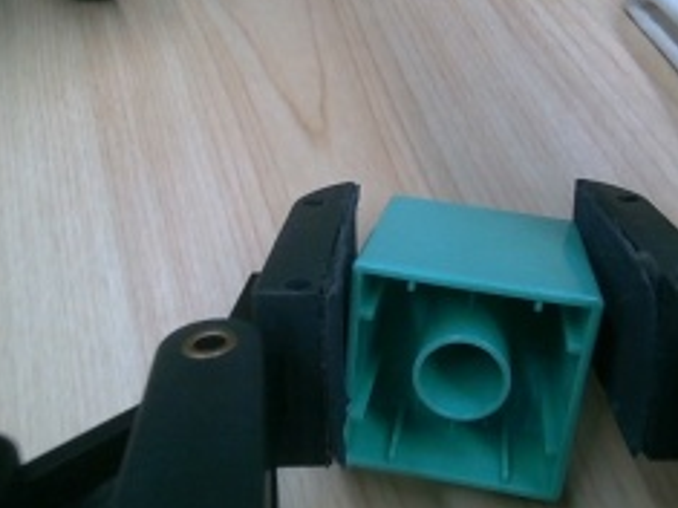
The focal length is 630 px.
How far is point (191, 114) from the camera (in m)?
0.131
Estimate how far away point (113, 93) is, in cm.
13.4
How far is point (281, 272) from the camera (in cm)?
7.0
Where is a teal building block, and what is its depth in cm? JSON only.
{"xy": [439, 281], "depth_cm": 7.3}
